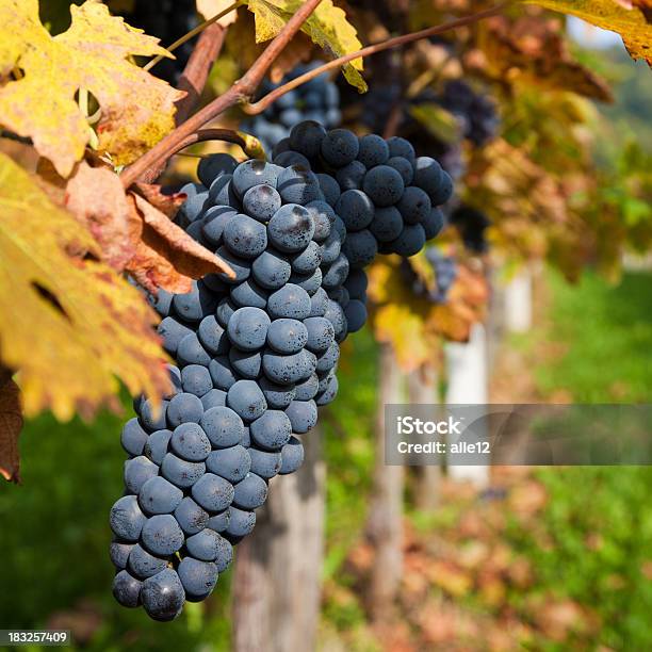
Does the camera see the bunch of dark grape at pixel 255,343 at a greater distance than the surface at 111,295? Yes
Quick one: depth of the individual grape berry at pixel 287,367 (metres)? Approx. 0.393 metres
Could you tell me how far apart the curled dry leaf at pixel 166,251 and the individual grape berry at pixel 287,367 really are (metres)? Approx. 0.058 metres
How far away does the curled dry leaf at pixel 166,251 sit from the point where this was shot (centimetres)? Approx. 38.4 centimetres
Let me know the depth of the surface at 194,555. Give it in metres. Approx. 0.389 metres
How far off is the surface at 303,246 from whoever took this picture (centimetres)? Approx. 38.8 centimetres
